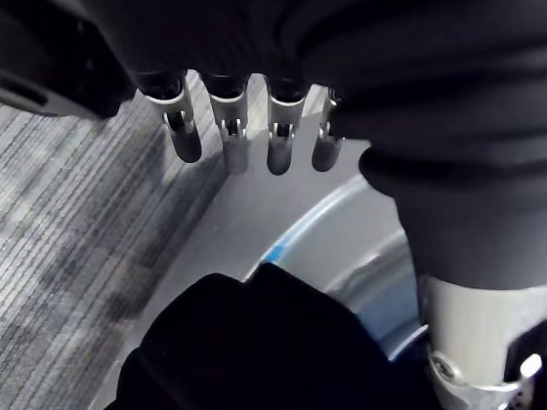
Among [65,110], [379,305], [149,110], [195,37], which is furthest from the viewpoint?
[149,110]

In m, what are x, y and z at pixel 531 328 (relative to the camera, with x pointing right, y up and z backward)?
(0.068, -0.033, -0.073)

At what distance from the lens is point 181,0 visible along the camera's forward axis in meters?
0.06

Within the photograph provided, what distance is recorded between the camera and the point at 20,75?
4.34 inches

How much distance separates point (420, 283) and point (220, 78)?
0.10 meters

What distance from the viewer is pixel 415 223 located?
69 mm

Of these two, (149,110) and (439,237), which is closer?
(439,237)

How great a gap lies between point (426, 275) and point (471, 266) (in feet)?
0.05

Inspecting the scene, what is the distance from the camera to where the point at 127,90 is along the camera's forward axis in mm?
143

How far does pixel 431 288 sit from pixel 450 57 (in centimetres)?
6.0

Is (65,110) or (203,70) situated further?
(65,110)

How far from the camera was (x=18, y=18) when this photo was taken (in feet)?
0.34

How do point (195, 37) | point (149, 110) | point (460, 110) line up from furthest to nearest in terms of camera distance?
point (149, 110)
point (195, 37)
point (460, 110)

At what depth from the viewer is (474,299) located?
7.2 centimetres

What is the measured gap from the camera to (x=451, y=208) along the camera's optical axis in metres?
0.06

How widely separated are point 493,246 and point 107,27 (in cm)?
9.9

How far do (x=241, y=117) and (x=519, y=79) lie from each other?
11.2 cm

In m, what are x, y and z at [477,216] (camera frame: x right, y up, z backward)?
(0.042, -0.002, -0.059)

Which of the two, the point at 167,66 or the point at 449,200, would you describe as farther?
the point at 167,66

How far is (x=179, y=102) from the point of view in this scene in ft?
0.38

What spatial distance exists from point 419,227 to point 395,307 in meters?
0.12

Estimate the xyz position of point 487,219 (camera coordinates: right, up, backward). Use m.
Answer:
(0.044, -0.003, -0.058)

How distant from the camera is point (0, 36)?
0.10 metres
